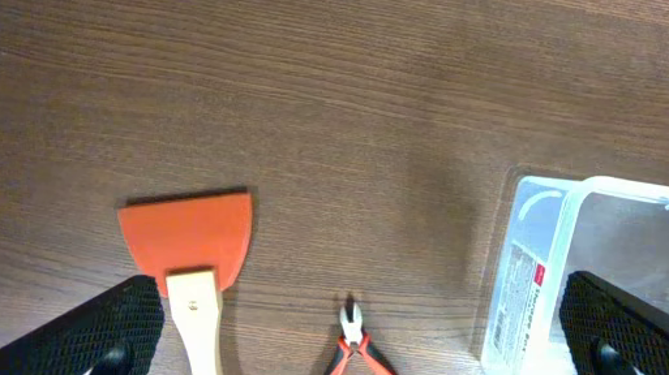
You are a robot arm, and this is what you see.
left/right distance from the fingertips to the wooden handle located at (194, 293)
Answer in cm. 12.5 cm left
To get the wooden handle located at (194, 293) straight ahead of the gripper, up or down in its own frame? down
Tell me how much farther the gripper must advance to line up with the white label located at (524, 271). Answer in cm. 14.6 cm
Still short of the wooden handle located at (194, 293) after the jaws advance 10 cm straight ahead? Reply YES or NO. YES
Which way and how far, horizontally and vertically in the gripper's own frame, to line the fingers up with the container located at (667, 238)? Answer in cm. 24.8 cm right; 14.7 cm down
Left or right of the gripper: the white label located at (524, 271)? right
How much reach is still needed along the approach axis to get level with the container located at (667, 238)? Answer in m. 0.206 m
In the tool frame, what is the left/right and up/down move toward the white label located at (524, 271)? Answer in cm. 10.7 cm right; 12.7 cm down
